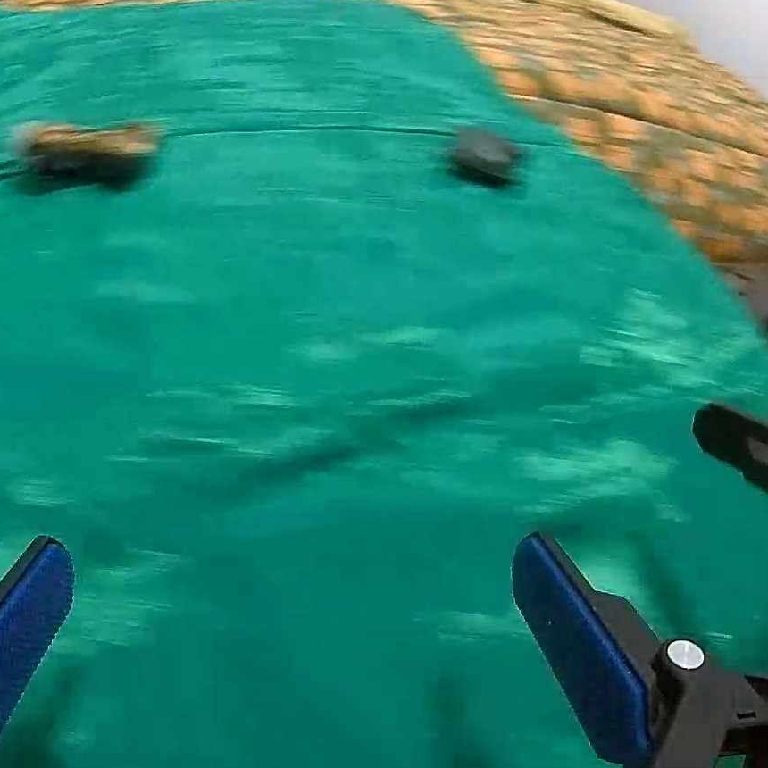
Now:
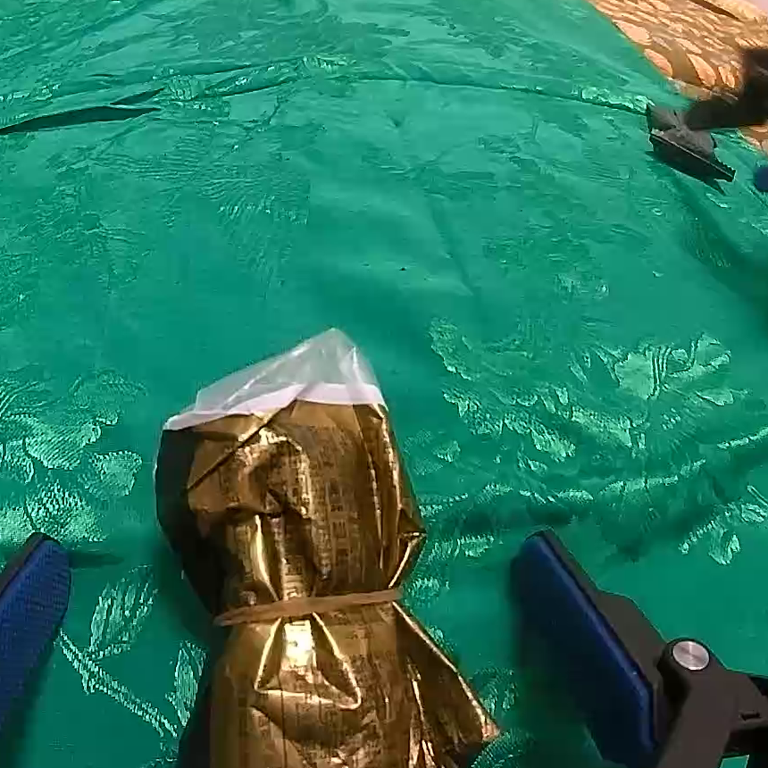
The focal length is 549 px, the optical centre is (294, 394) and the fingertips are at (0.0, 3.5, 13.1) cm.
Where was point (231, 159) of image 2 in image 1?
[82, 213]
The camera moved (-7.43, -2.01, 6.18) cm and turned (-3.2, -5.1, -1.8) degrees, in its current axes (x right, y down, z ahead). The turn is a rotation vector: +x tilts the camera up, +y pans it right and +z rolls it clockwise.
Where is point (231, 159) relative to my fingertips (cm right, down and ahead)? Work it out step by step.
Match in image 1: (82, 213)
Lens distortion: too large to triangulate
Depth: about 19.9 cm
Right of the camera: about -2.5 cm
Down from the camera: about -9.2 cm
Offset = (right, down, depth) - fingertips = (-2.5, -9.2, 19.9) - (0.0, 3.5, 13.1) = (-2.5, -12.7, 6.8) cm
Would the fingertips close on that exact spot? no
